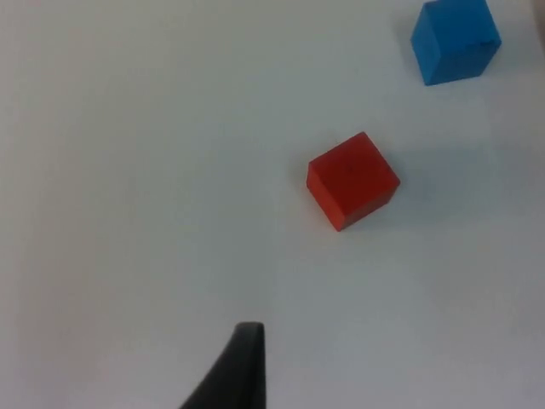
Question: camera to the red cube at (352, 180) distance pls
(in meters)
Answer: 0.383

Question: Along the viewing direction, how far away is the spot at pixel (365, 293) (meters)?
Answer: 0.408

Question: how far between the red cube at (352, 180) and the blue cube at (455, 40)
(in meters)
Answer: 0.145

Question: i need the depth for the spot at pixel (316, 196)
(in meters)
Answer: 0.421

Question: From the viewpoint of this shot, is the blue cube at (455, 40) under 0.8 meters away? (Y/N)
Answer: Y.

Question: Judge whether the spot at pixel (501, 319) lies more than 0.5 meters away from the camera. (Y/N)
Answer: N.

